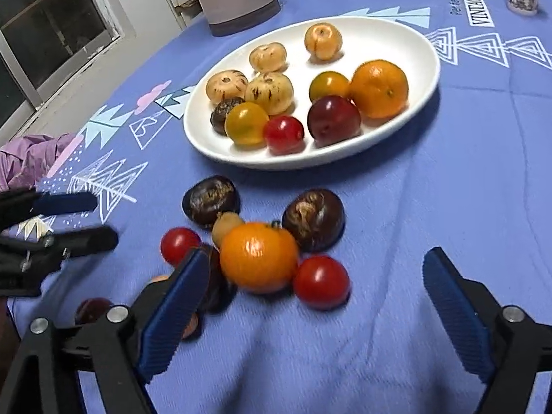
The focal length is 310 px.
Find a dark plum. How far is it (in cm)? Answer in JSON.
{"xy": [334, 119], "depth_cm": 21.6}
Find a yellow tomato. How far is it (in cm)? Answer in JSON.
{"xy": [247, 124], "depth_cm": 24.6}
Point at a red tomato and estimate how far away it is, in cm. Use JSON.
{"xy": [284, 134], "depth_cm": 23.2}
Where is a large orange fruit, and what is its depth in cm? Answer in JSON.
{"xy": [259, 256], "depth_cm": 15.5}
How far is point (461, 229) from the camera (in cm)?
17.3
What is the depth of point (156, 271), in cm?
20.8
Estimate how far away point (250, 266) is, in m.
0.154
